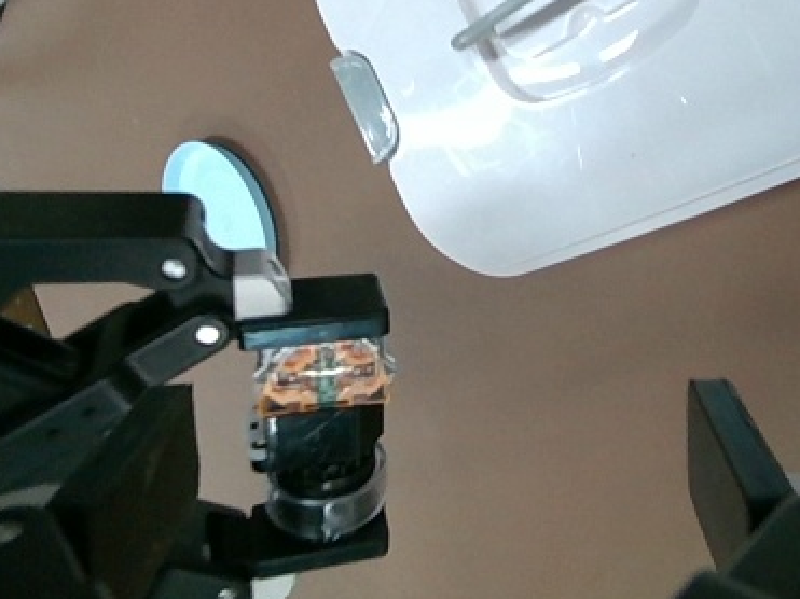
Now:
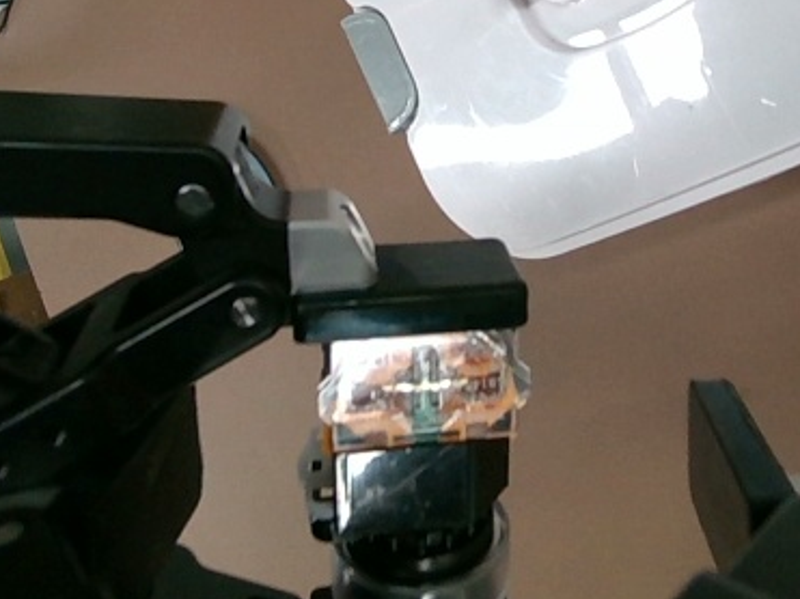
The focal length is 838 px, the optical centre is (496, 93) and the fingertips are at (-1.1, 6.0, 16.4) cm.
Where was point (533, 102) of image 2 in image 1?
[500, 143]
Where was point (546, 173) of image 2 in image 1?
[512, 205]
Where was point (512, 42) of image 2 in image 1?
[482, 90]
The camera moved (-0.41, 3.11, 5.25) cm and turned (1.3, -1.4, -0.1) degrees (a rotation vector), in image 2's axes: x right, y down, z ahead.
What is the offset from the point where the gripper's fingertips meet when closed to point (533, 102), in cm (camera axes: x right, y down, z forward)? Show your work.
Same point in image 1: (500, 143)
Lens distortion: small
Corrected for the turn = (500, 143) rotated by (-1.3, 1.4, 0.1) degrees = (520, 162)
Disparity in y = 162 - 102 = 60 px
Pixels from centre = 162 - 93 = 69 px
Depth = (focal length × move down - pixels from centre × move ahead) / disparity = (838 × 3.11 - 69 × 5.25) / 60 = (2606.18 - 362.25) / 60 = 2243.93 / 60 = 37.4 cm
Right of the camera = (x - centre x) × depth / focal length = (533 - 496) × 37.4 / 838 = 1.7 cm
Down from the camera = (y - centre y) × depth / focal length = (102 - 93) × 37.4 / 838 = 0.4 cm
Offset = (right, down, depth) - fingertips = (1.7, 0.4, 37.4) - (-1.1, 6.0, 16.4) = (2.8, -5.6, 21.0) cm
If I closed now, would that point be between the fingertips? no
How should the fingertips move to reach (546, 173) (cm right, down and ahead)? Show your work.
Same point in image 1: (512, 205)
Lens distortion: small
Corrected for the turn = (512, 205) rotated by (-1.3, 1.4, 0.1) degrees = (532, 225)
Disparity in y = 225 - 173 = 52 px
Pixels from centre = 225 - 93 = 132 px
Depth = (focal length × move down - pixels from centre × move ahead) / disparity = (838 × 3.11 - 132 × 5.25) / 52 = (2606.18 - 693) / 52 = 1913.18 / 52 = 36.8 cm
Right of the camera = (x - centre x) × depth / focal length = (546 - 496) × 36.8 / 838 = 2.2 cm
Down from the camera = (y - centre y) × depth / focal length = (173 - 93) × 36.8 / 838 = 3.5 cm
Offset = (right, down, depth) - fingertips = (2.2, 3.5, 36.8) - (-1.1, 6.0, 16.4) = (3.3, -2.5, 20.4) cm
If I closed now, would that point be between the fingertips? no
